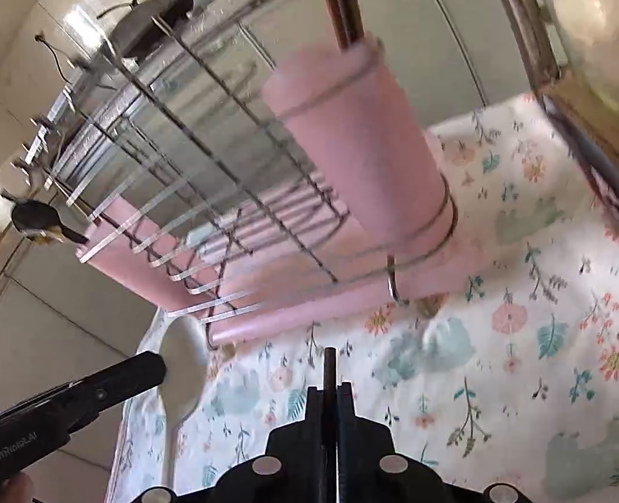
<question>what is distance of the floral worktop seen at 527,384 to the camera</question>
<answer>15.6cm</answer>
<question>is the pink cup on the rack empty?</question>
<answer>no, there's something dark and stick-like poking out of it.</answer>
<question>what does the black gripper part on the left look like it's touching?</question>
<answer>it looks like it's up against a white spoon.</answer>
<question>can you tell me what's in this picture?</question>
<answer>a metal wire dish rack with pink plastic parts sits on a floral-patterned surface against a tiled wall, with black gripper parts and a white spoon in front of it.</answer>
